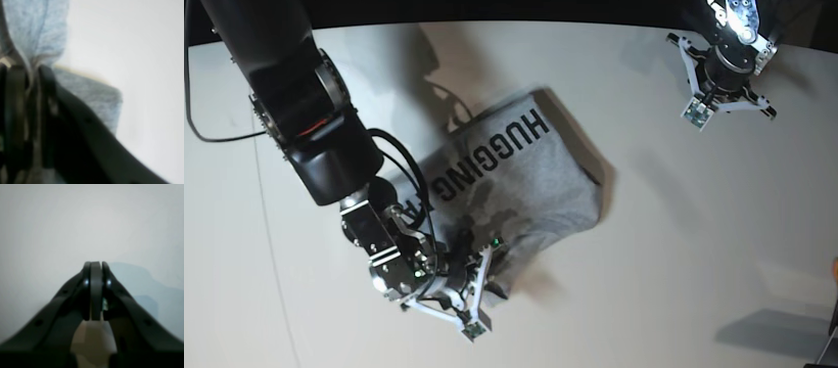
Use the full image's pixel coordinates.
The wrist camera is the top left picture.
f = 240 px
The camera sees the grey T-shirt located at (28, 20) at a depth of 0.121 m.
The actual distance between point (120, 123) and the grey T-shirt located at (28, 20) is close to 0.078 m.
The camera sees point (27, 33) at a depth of 0.120 m.
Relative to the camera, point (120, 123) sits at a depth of 0.146 m.
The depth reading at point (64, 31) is 0.135 m.
